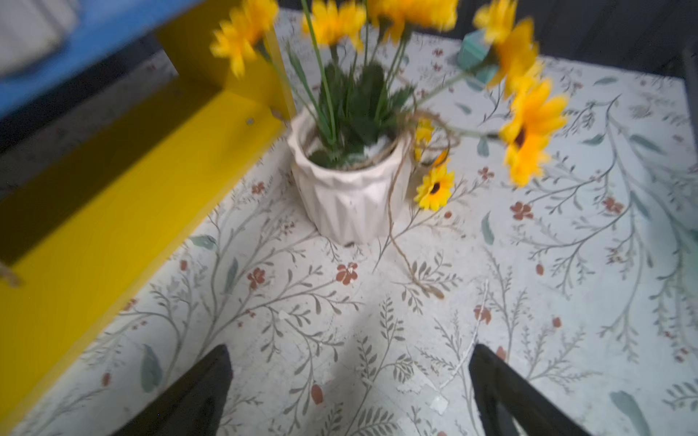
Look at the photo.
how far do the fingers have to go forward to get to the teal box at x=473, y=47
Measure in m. about 0.299 m
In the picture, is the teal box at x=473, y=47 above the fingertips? yes
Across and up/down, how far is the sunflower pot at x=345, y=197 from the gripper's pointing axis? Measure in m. 0.002 m left, 0.027 m up
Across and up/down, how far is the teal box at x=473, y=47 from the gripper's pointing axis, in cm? 15.6 cm right, 12.8 cm up
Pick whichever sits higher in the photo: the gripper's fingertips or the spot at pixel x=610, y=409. the gripper's fingertips
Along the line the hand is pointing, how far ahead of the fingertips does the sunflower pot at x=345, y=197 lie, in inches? about 3.4 in
